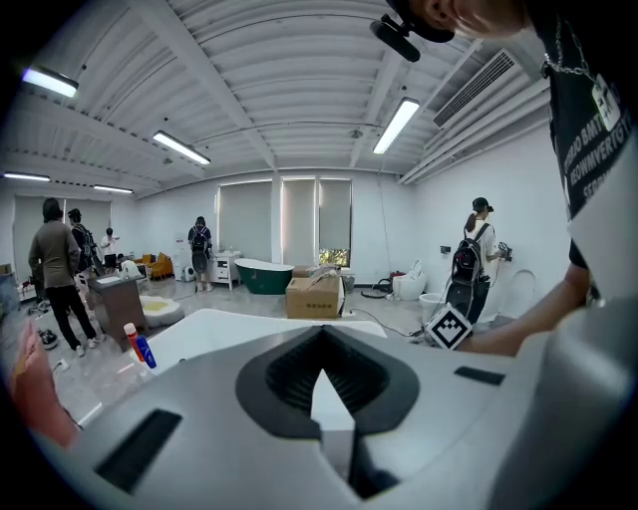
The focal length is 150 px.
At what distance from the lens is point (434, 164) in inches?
77.67

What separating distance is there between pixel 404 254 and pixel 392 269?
456 mm

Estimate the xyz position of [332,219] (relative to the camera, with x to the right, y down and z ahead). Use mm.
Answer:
(321, -827, 3424)

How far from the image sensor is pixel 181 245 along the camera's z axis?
323.1cm

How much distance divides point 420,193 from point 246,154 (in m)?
3.88

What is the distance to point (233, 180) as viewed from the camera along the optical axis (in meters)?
3.31

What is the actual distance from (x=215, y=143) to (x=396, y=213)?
13.113 ft

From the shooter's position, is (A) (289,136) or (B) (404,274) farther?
(B) (404,274)

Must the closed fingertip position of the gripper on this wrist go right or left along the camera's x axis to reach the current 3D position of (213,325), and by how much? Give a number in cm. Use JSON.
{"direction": "left", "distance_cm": 88.5}

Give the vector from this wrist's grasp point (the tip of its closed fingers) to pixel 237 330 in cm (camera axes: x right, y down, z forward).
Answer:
(-66.4, 55.9, 94.9)

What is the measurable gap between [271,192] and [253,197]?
50.7cm

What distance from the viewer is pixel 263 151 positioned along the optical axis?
2.38m

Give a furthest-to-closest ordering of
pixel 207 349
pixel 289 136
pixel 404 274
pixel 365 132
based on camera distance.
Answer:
1. pixel 404 274
2. pixel 289 136
3. pixel 365 132
4. pixel 207 349

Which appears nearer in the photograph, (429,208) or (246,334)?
(246,334)

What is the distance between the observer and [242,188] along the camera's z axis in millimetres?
3390

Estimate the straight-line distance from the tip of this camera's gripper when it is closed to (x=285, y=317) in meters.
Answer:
2.19

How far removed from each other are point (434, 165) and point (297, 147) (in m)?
2.51

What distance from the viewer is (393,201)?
10.452 feet

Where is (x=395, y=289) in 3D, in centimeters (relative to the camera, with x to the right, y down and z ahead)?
(150.5, 67.7, 272.5)

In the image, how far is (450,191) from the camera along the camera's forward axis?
201.8 centimetres

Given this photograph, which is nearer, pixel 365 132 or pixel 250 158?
pixel 365 132

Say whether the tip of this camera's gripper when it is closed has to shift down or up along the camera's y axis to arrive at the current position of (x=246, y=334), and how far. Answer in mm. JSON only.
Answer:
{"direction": "down", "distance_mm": 584}

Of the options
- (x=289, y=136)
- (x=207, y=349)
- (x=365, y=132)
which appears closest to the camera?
(x=207, y=349)

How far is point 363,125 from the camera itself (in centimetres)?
152.5

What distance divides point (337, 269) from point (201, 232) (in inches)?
114.62

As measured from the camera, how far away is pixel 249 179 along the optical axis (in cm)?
330.3

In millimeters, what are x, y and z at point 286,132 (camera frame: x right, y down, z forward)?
(-524, -2007, 2032)
